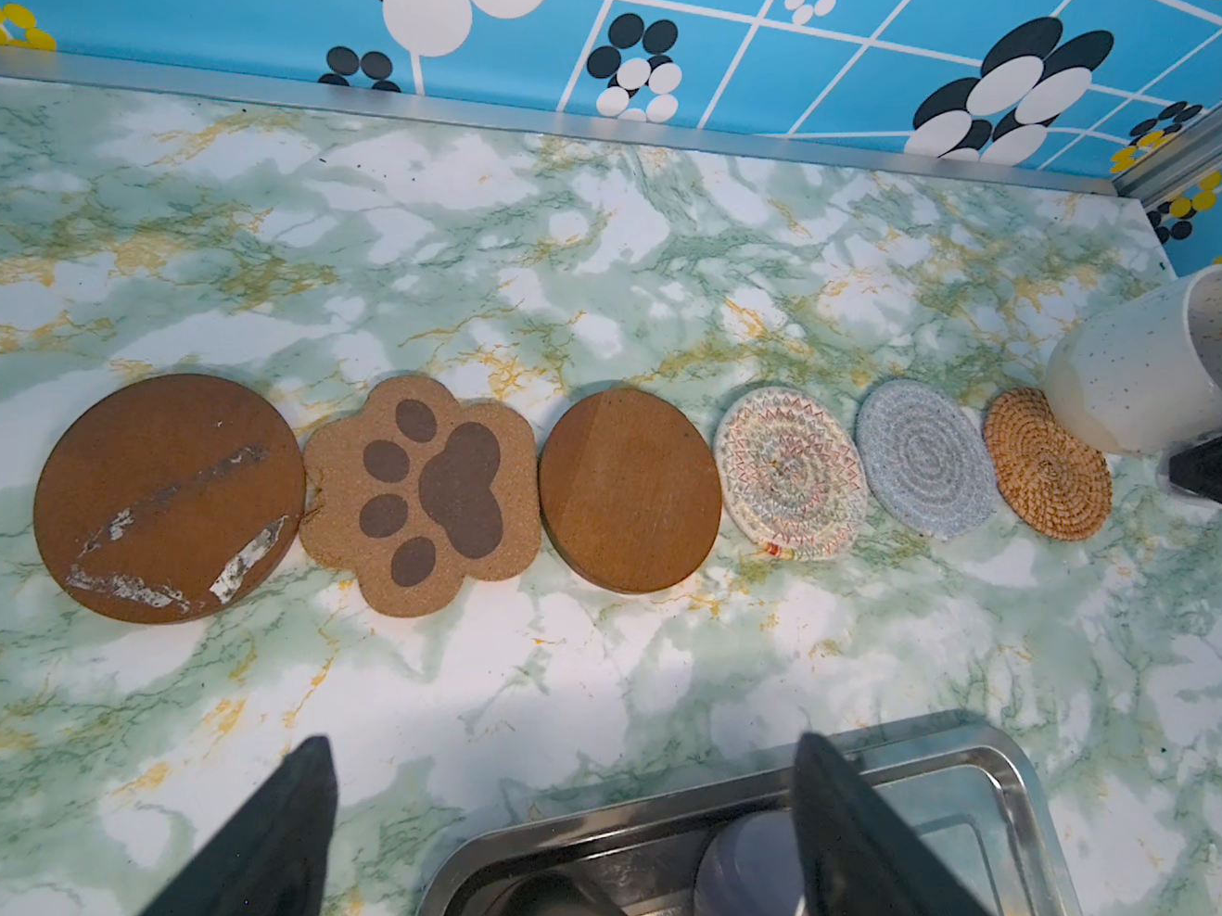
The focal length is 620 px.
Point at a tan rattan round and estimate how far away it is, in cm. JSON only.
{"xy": [1047, 477], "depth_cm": 45.2}
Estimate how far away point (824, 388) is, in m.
0.428
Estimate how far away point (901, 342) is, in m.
0.463
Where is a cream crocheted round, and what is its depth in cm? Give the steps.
Pixel: (792, 473)
Edge pixels: (775, 386), (808, 560)
Span in pixels = √((808 - 775)² + (560 - 386)²) = 177 px
Real span ≈ 10.5 cm
Depth = focal length · real span / span in pixels = 620 · 10.5 / 177 = 36.8 cm
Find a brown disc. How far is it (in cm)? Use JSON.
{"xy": [167, 496], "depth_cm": 29.2}
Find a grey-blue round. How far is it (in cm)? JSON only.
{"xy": [922, 456], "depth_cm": 42.3}
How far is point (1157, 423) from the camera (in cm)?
35.7
